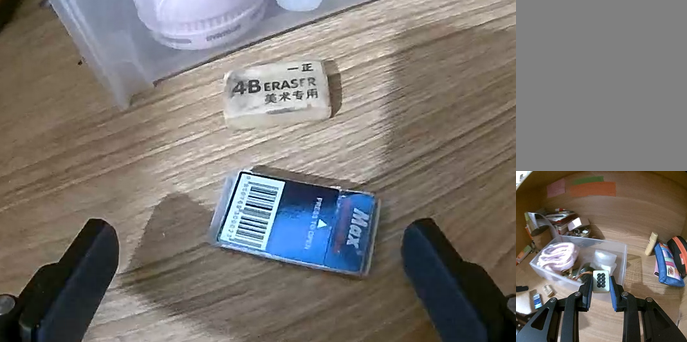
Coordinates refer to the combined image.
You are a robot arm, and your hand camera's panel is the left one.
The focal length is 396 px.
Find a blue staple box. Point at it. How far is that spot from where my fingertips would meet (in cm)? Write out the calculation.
Where the fingertips would meet: pixel (259, 220), depth ≈ 13.1 cm
Blue staple box: pixel (296, 224), depth ≈ 11.9 cm
Forward = object depth − fingertip depth = 11.9 − 13.1 = -1.2 cm
Right of the fingertips ≈ 1.2 cm
Down from the fingertips ≈ -0.2 cm
Total distance = √(forward² + right² + down²) = √((-1.2)² + 1.2² + (-0.2)²) = 1.7 cm
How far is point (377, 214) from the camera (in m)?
0.12
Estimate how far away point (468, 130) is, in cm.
13.7
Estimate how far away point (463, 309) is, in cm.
7.0
